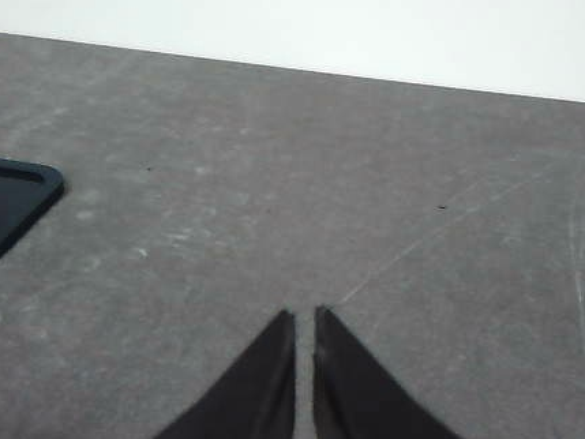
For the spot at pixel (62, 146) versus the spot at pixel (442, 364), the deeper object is the spot at pixel (62, 146).
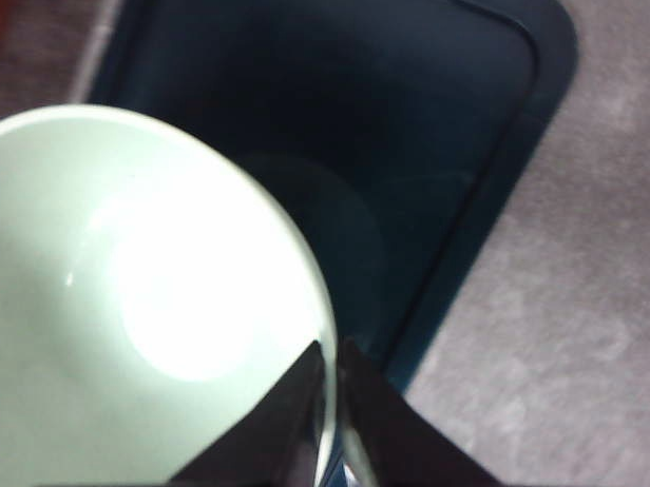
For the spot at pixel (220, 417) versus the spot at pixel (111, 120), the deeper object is the spot at pixel (220, 417).
